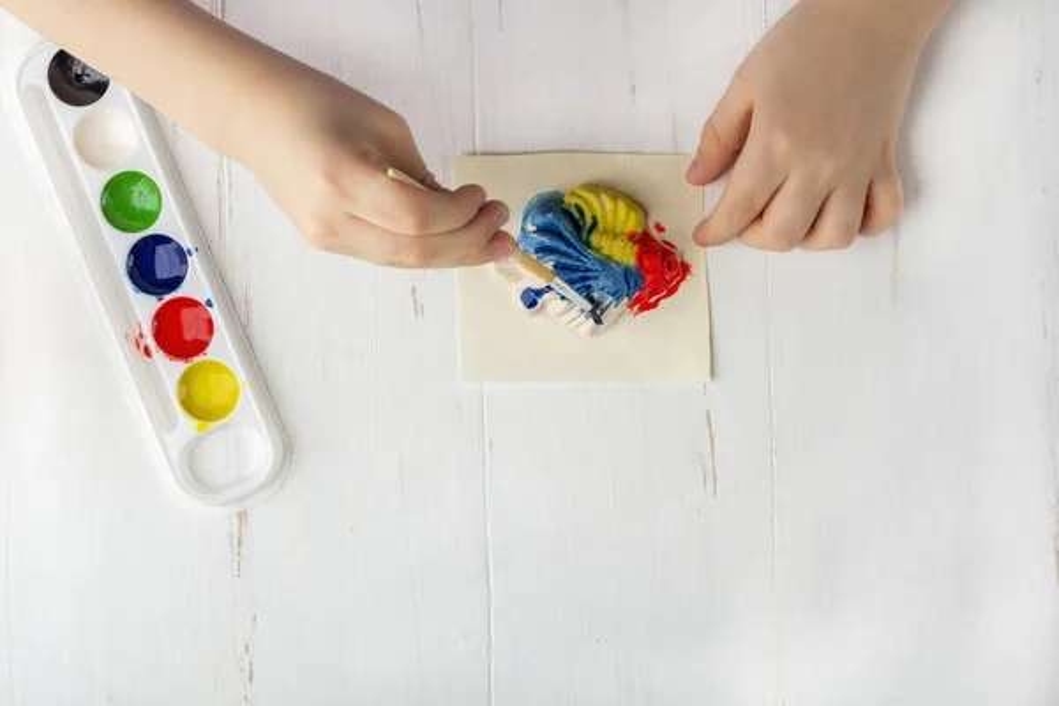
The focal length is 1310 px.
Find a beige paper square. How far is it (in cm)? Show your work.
Position in the image: (560, 345)
Edges: (496, 380), (689, 157)
Size in the image = √((689 - 496)² + (380 - 157)²) = 295 px
Actual size ≈ 12.0 cm
Distance from the camera = focal length · actual size / size in the image = 1310 · 12.0 / 295 = 53.3 cm
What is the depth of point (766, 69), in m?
0.509
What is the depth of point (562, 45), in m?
0.536
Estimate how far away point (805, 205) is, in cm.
51.1
